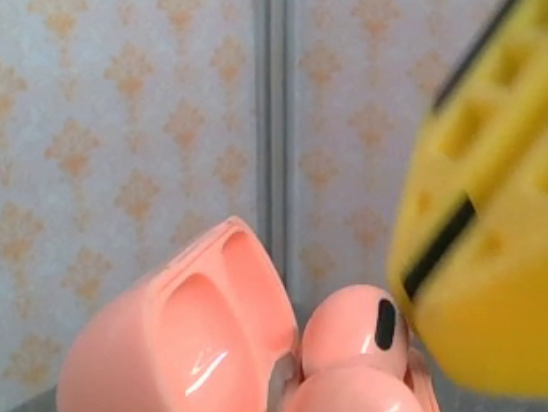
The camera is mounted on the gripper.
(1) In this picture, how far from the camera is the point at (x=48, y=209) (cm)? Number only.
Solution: 64.8
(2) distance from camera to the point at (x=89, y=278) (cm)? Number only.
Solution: 69.9
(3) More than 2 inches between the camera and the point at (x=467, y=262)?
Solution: yep
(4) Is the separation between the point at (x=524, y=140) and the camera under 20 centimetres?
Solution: yep
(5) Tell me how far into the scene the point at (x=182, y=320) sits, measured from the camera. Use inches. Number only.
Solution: 2.8
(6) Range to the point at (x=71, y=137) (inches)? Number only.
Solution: 25.8
